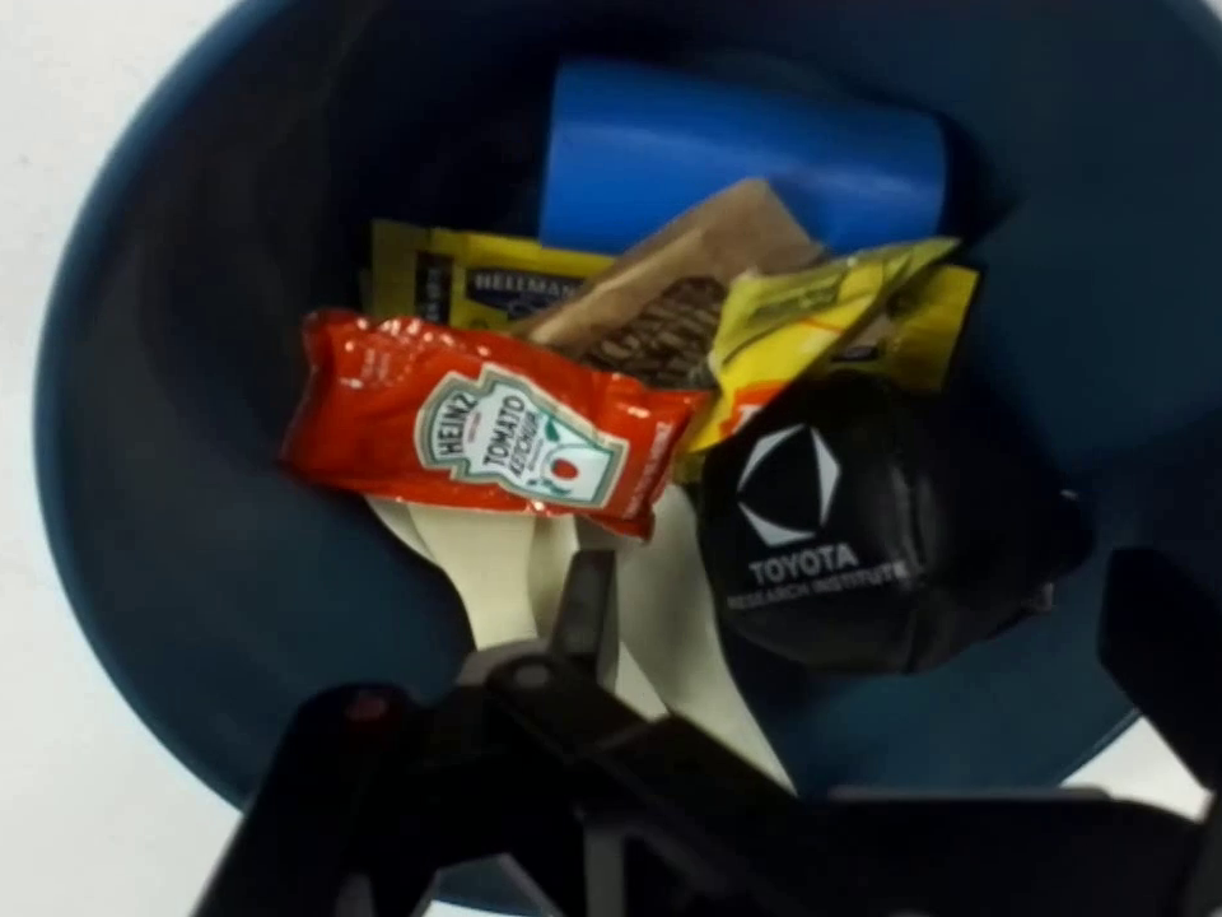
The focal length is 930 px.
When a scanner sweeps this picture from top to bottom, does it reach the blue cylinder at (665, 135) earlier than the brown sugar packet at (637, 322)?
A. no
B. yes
B.
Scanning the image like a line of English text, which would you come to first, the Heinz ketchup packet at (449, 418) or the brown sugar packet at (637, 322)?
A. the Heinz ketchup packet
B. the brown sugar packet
A.
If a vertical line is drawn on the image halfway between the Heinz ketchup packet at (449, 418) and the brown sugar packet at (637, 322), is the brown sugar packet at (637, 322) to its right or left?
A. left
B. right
B.
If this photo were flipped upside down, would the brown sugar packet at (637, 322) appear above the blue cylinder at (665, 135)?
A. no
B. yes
B.
